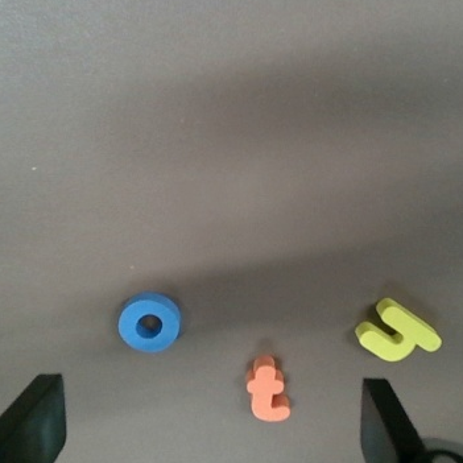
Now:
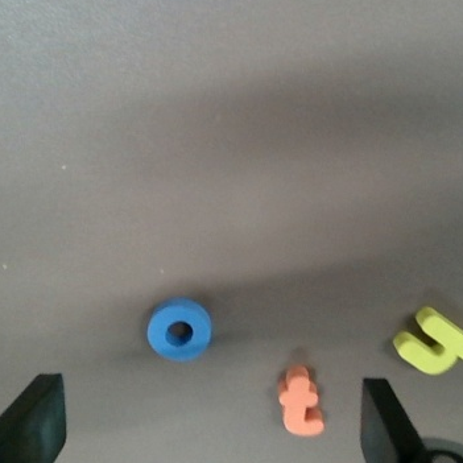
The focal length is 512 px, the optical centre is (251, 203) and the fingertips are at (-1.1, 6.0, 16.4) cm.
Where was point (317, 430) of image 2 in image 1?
[283, 416]
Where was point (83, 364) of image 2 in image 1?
[56, 357]
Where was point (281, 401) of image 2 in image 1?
[249, 389]
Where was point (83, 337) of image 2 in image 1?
[57, 331]
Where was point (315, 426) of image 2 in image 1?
[282, 412]
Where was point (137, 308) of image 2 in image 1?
[110, 301]
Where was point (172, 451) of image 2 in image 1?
[145, 439]
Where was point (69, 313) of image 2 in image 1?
[42, 308]
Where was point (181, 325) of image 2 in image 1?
[151, 318]
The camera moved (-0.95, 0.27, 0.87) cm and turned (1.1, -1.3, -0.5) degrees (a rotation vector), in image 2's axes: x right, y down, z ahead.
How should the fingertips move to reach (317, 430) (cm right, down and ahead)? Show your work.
In image 1: (283, 416)
Lens distortion: small
With the camera's turn undone = (283, 416) rotated by (-1.1, 1.3, 0.5) degrees = (293, 428)
Disparity in x = 293 - 317 = -24 px
Pixels from centre = 293 - 251 = 42 px
Depth = (focal length * move right - pixels from centre * move ahead) / disparity = (512 * (-0.95) - 42 * 0.87) / (-24) = (-486.4 - 36.54) / (-24) = -522.94 / (-24) = 21.8 cm
Right of the camera = (x - centre x) * depth / focal length = (317 - 251) * 21.8 / 512 = 2.8 cm
Down from the camera = (y - centre y) * depth / focal length = (430 - 203) * 21.8 / 512 = 9.7 cm
From the fingertips = (right, down, depth) - fingertips = (2.8, 9.7, 21.8) - (-1.1, 6.0, 16.4) = (3.9, 3.7, 5.4) cm
Between the fingers? no
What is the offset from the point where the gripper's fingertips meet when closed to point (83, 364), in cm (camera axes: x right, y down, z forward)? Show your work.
In image 1: (56, 357)
Lens distortion: small, but the shift is too small to rely on once the turn is undone
Depth by eye ≈ 21.3 cm
Right of the camera = (x - centre x) * depth / focal length = (83 - 251) * 21.3 / 512 = -7.0 cm
Down from the camera = (y - centre y) * depth / focal length = (364 - 203) * 21.3 / 512 = 6.7 cm
From the fingertips = (right, down, depth) - fingertips = (-7.0, 6.7, 21.3) - (-1.1, 6.0, 16.4) = (-5.9, 0.7, 4.9) cm
Between the fingers? no
